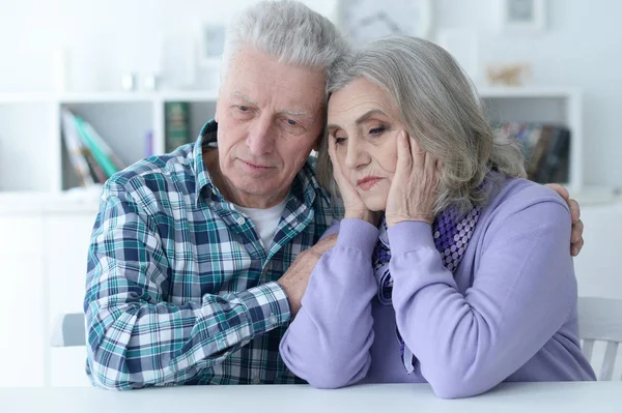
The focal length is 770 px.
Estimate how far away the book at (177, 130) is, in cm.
330.9
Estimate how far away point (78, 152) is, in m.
3.314
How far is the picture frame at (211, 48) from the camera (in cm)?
344.7
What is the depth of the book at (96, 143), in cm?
333.4
